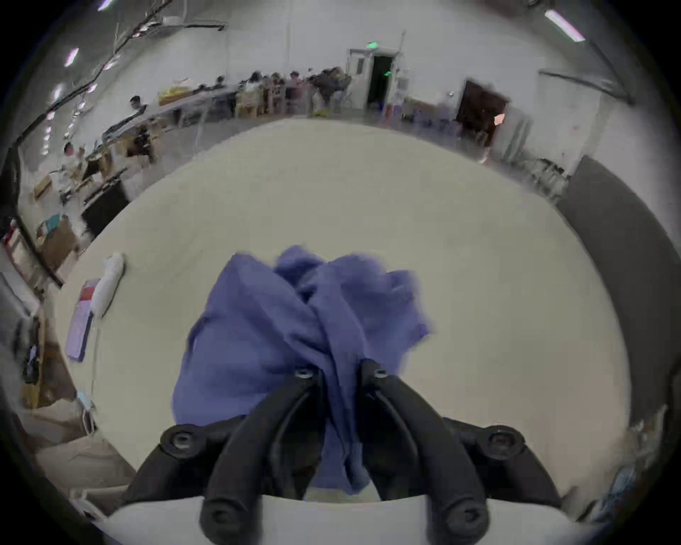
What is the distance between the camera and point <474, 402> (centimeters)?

Roughly 17.8 cm from the viewpoint.

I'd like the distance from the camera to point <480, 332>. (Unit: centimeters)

I'd say 23.7 cm.

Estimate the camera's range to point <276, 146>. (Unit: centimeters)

Estimated at 59.8 cm.

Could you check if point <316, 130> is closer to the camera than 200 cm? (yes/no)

yes

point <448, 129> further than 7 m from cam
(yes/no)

no

